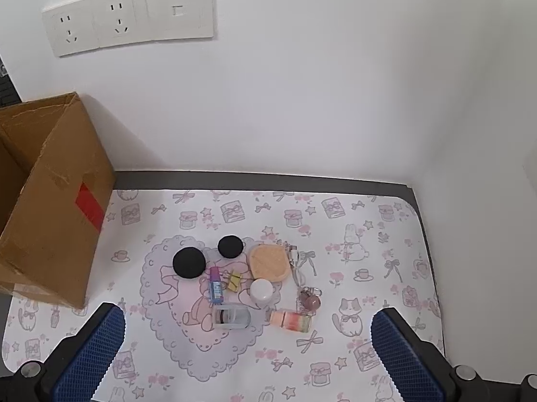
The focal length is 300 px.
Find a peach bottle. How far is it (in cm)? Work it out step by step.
Position in the image: (292, 320)
Edges: (269, 317), (310, 324)
Size in pixels = √((310 − 269)² + (324 − 317)²) = 42 px
Physical size ≈ 6.1 cm
Depth = focal length × physical size / size in pixels = 300 × 6.1 / 42 = 43.6 cm
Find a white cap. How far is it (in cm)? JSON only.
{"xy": [261, 290], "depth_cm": 43.6}
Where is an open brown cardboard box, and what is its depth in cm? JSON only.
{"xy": [19, 212], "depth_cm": 28.0}
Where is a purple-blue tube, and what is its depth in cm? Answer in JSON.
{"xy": [216, 288], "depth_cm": 44.5}
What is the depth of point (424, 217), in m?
0.52
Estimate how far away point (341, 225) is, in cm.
52.2
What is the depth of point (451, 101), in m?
0.38
